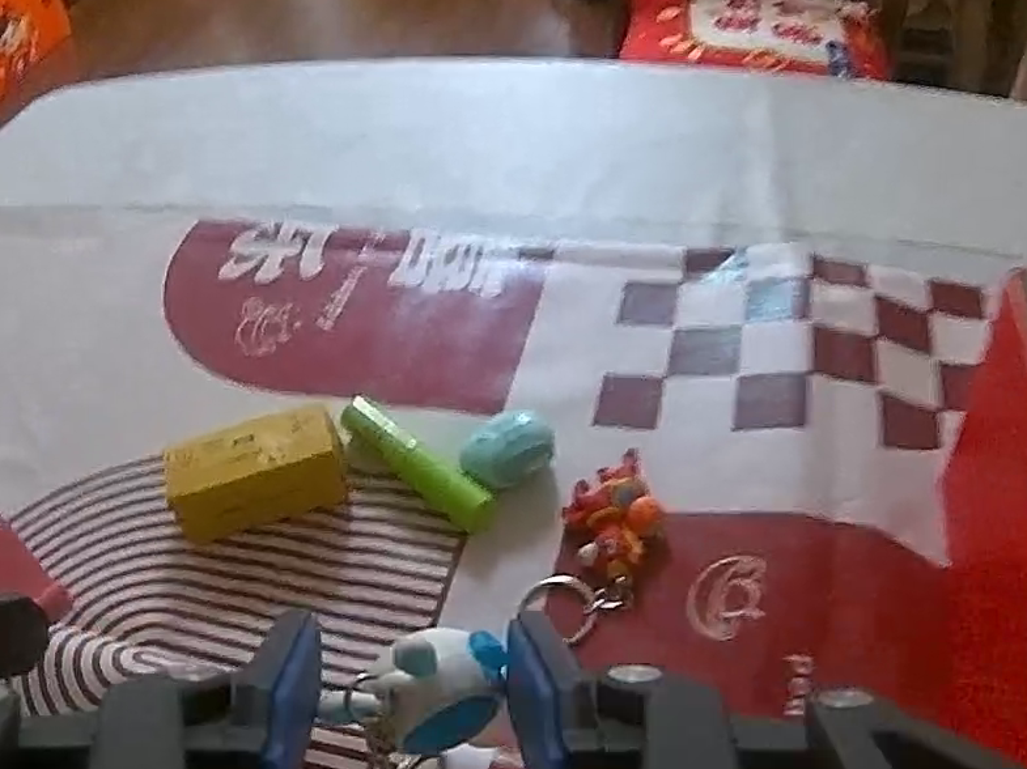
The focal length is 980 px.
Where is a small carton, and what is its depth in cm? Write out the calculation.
Pixel: (255, 488)
Edge pixels: (167, 496), (343, 451)
Apparent size = √((343 − 167)² + (496 − 451)²) = 182 px
True size ≈ 7.2 cm
Depth = focal length × true size ÷ apparent size = 980 × 7.2 ÷ 182 = 38.8 cm
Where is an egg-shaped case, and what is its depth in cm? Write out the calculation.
Pixel: (506, 449)
Edge pixels: (469, 475), (547, 423)
Apparent size = √((547 − 469)² + (475 − 423)²) = 94 px
True size ≈ 3.7 cm
Depth = focal length × true size ÷ apparent size = 980 × 3.7 ÷ 94 = 38.6 cm
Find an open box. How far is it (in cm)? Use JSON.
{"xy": [1021, 560], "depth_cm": 24.2}
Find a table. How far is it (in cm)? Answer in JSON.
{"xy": [308, 141], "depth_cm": 61.1}
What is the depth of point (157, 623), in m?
0.366
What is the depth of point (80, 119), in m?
0.695
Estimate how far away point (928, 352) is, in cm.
40.8
